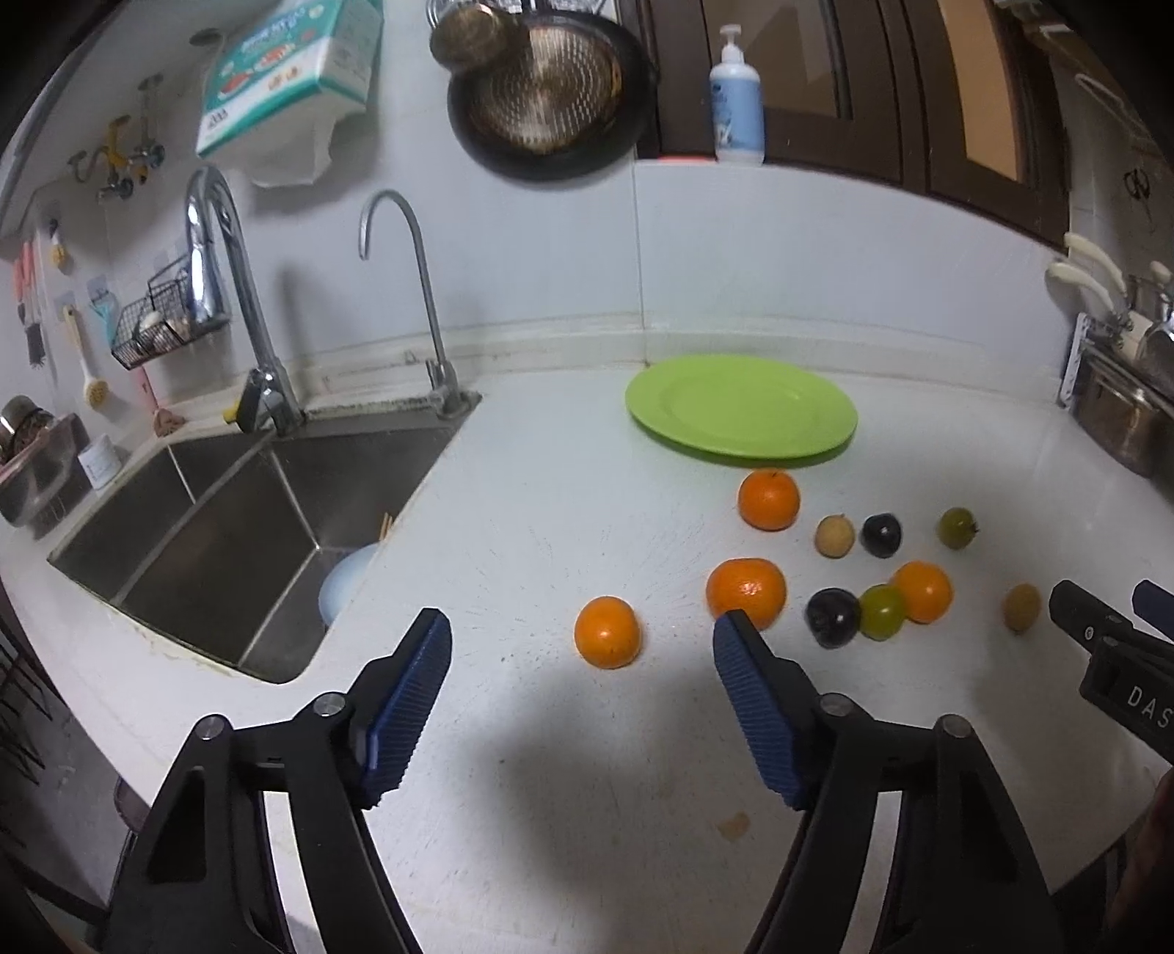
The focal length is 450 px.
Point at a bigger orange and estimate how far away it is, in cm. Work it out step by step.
Pixel: (605, 627)
Edges: (607, 596), (607, 668)
Apparent size = 668 - 596 = 72 px
Physical size ≈ 3.3 cm
Depth = focal length × physical size / apparent size = 450 × 3.3 / 72 = 20.6 cm
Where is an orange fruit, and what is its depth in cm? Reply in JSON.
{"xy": [752, 584], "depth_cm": 19.2}
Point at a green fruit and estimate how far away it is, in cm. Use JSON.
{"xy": [882, 604], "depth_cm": 18.4}
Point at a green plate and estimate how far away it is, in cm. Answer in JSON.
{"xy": [735, 405], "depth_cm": 40.2}
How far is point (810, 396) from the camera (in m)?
0.394
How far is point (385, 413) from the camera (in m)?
0.521
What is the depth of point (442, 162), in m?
0.398
